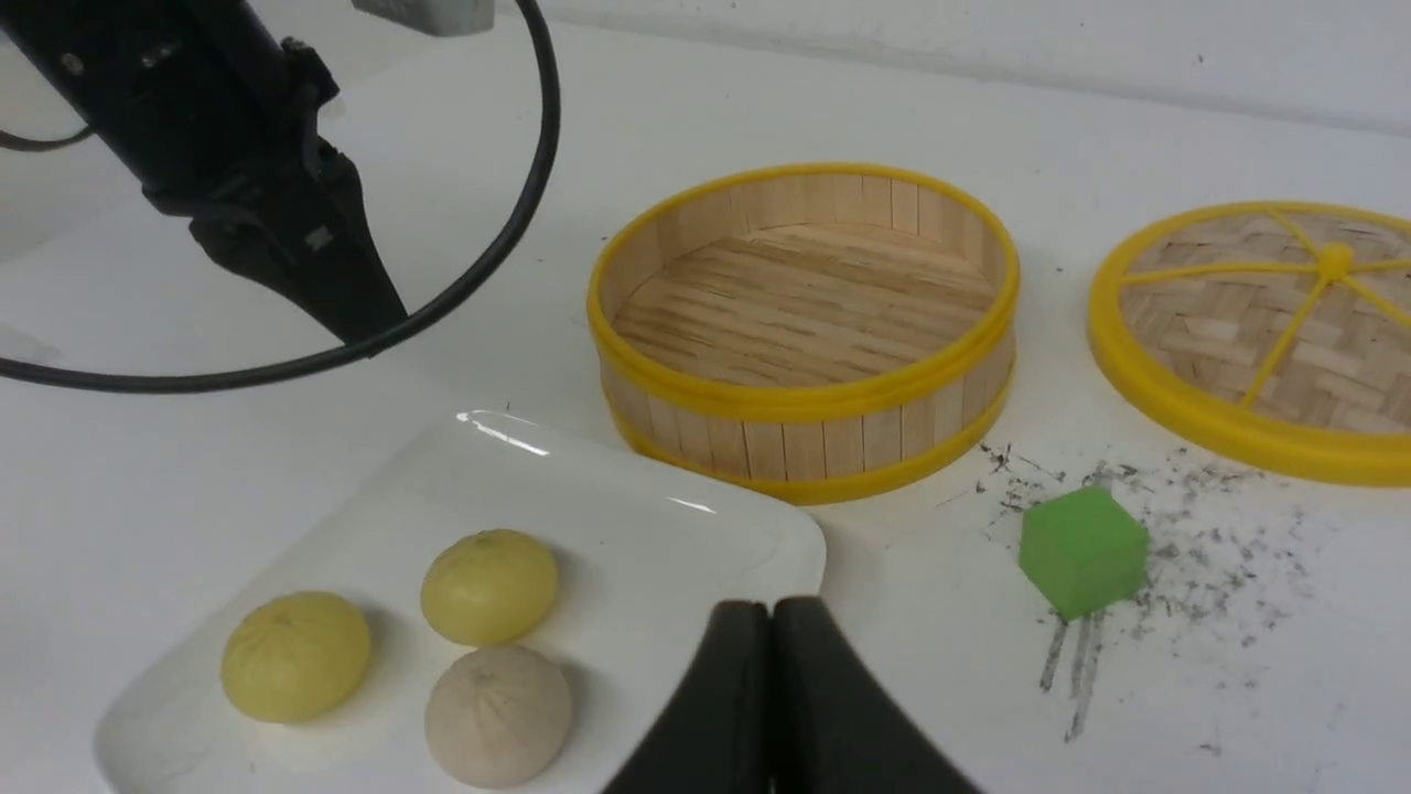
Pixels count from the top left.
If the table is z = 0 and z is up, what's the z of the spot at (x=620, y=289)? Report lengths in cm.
Approx. 5.5 cm

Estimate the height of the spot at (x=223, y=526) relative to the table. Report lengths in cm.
Approx. 0.0 cm

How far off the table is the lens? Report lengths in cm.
Approx. 33.4 cm

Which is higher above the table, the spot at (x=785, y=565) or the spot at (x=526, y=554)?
The spot at (x=526, y=554)

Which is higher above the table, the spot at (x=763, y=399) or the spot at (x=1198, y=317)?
The spot at (x=763, y=399)

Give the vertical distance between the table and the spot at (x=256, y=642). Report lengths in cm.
Approx. 4.5 cm

